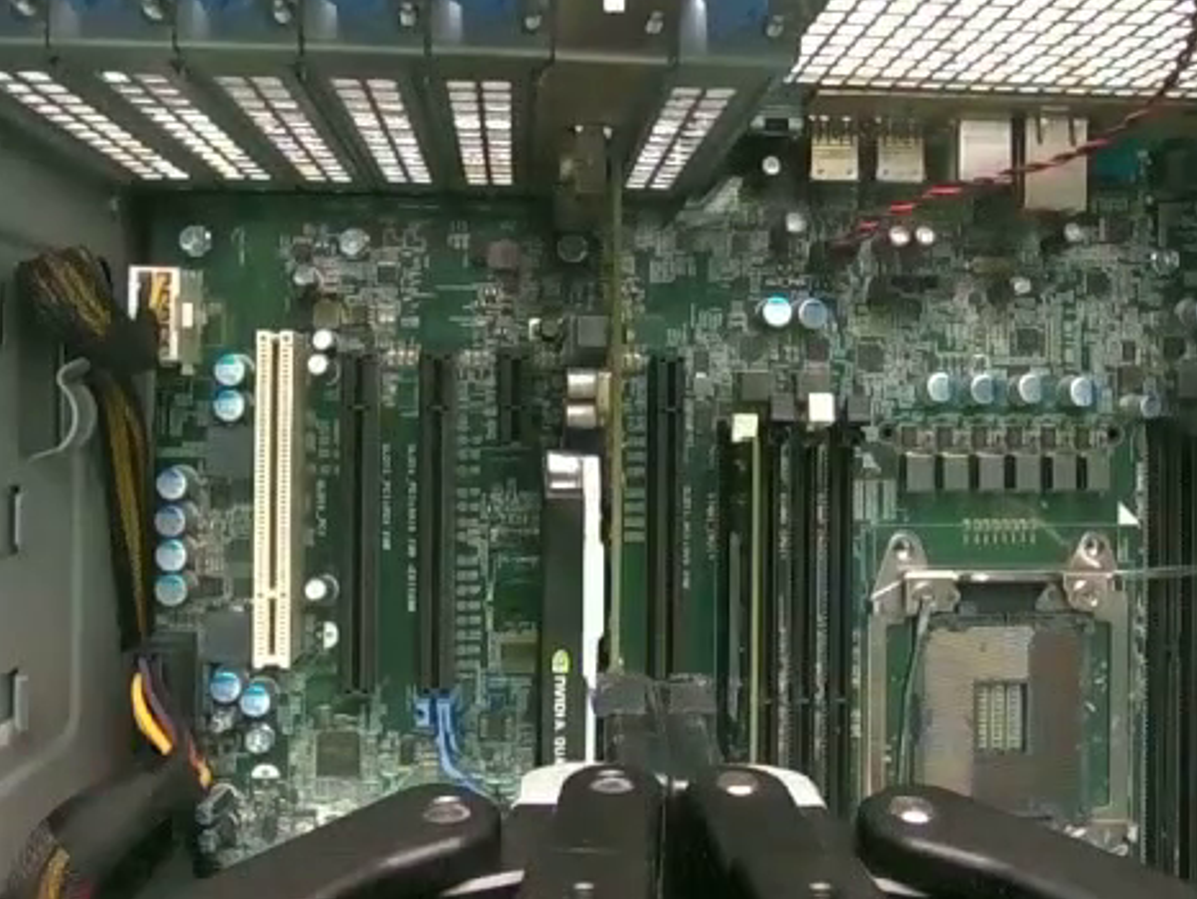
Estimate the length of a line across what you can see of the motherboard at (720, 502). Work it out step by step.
Physical size ≈ 27.3 cm
Edges: (158, 516), (1146, 493)
Size in the image = √((1146 − 158)² + (516 − 493)²) = 988 px
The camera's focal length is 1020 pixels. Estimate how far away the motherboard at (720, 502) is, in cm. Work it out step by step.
Depth = focal length × physical size / size in the image = 1020 × 27.3 / 988 = 28.2 cm
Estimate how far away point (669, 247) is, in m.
0.280
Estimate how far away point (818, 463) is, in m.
0.277
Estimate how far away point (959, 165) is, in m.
0.260
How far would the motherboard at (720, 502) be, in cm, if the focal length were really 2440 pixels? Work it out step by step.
Depth = focal length × physical size / size in the image = 2440 × 27.3 / 988 = 67.4 cm
